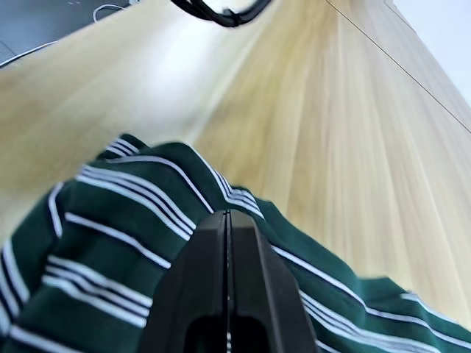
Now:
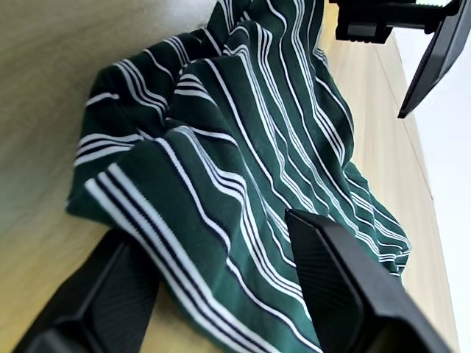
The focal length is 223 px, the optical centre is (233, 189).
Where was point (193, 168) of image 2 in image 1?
moved
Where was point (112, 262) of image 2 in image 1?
on the gripper
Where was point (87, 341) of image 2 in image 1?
on the gripper
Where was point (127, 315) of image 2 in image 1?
on the gripper
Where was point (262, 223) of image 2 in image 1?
out of view
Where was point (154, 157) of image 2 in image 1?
moved
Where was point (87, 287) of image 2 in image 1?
on the gripper
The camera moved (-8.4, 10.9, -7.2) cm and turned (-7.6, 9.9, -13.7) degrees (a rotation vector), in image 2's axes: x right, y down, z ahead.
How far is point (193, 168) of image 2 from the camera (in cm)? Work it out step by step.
Match in image 1: it moved, so can't triangulate
Depth ≈ 8.1 cm
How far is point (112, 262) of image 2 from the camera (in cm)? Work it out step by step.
Match in image 1: it moves with the camera, so can't triangulate
Depth ≈ 6.2 cm
